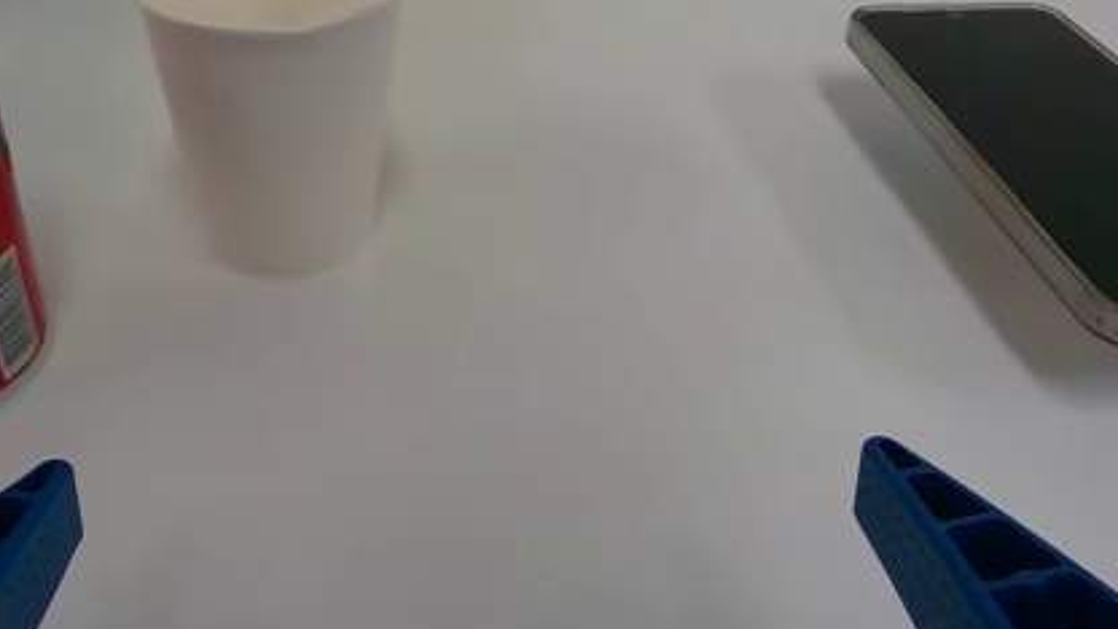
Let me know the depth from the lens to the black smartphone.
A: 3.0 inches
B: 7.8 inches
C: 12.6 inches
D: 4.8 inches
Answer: C
